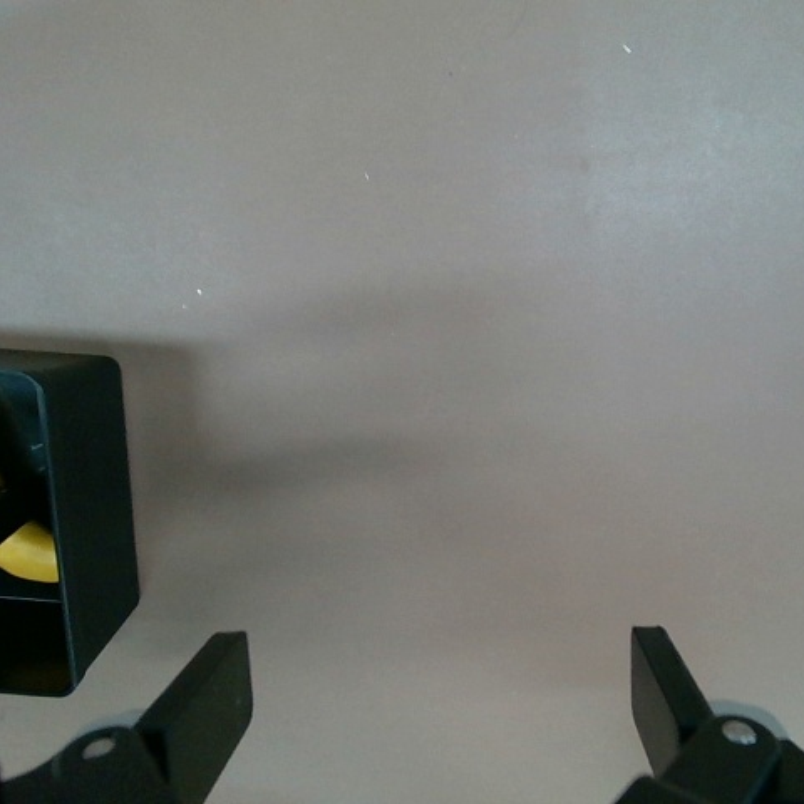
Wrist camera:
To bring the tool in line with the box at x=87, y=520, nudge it left.
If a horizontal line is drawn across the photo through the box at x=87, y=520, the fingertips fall below it.
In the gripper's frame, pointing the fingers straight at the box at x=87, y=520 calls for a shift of 27.5 cm to the left and 5.9 cm down.
